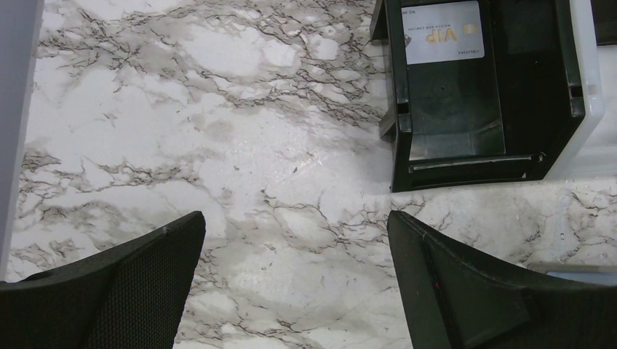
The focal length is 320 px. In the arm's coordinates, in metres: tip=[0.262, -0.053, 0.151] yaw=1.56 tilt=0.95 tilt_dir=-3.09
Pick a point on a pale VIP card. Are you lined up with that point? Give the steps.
Pale VIP card: pixel (442, 25)
Spot straight below the gripper: (313, 210)
Offset right in the picture ≈ 0.118 m
Offset up in the picture ≈ 0.167 m
Picture right, in the arm's axes = (cos(yaw), sin(yaw)) = (cos(1.56), sin(1.56)) = (0.011, 1.000)
Picture up, in the arm's axes = (-sin(yaw), cos(yaw)) = (-1.000, 0.011)
Move = offset right × picture right + offset up × picture up = 0.118 × (0.011, 1.000) + 0.167 × (-1.000, 0.011) = (-0.166, 0.120) m
Goal = tip + move = (0.262, -0.053) + (-0.166, 0.120) = (0.096, 0.067) m
Distance to move = √((-0.166)² + 0.120²) = 0.205 m
Lined up (within 0.02 m)? 0.205 ≥ 0.02, so no
